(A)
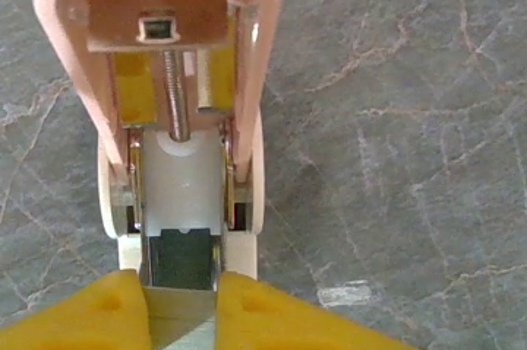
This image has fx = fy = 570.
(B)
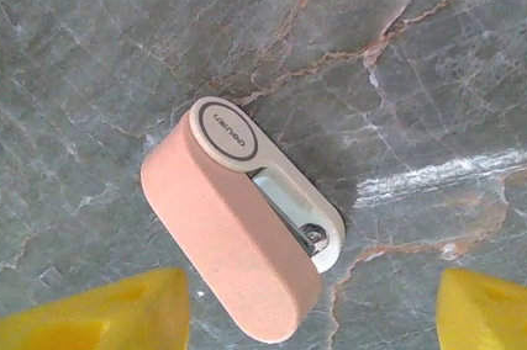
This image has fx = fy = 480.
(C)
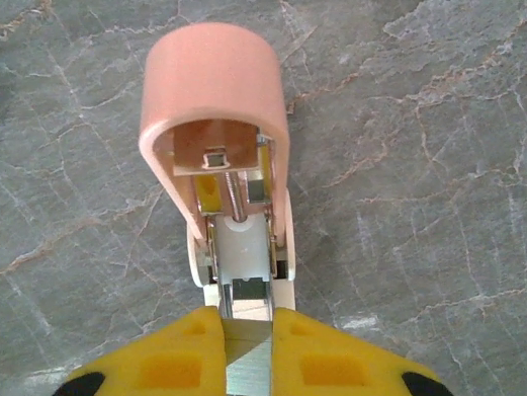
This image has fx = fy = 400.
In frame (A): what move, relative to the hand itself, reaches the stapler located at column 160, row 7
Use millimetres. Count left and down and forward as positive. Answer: +3, -57, -20
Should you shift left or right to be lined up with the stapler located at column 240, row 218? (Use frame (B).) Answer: left
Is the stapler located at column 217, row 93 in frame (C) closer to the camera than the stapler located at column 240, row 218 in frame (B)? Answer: Yes.
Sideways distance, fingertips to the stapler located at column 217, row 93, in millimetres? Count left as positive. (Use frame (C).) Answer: +5
